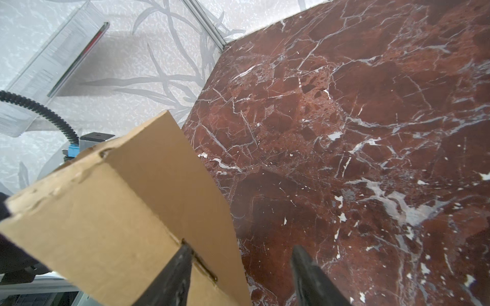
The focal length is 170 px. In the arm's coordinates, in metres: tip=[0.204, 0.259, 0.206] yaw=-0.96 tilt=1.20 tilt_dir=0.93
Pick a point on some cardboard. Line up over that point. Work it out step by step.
Cardboard: pixel (104, 219)
Where the gripper would land: (332, 269)
Error right in the image ≈ -0.031 m
Error up in the image ≈ 0.010 m
Image right, in the arm's axes = (cos(yaw), sin(yaw)) = (cos(-0.96), sin(-0.96)) = (0.574, -0.819)
Image up, in the arm's axes = (-sin(yaw), cos(yaw)) = (0.819, 0.574)
Move = error right × image right + error up × image up = -0.031 × (0.574, -0.819) + 0.010 × (0.819, 0.574) = (-0.010, 0.031) m
New position = tip + move = (0.204, 0.259) + (-0.010, 0.031) = (0.194, 0.290) m
Distance to move = √((-0.010)² + 0.031²) = 0.033 m
Lined up before moving (within 0.02 m)? 0.033 ≥ 0.02, so no
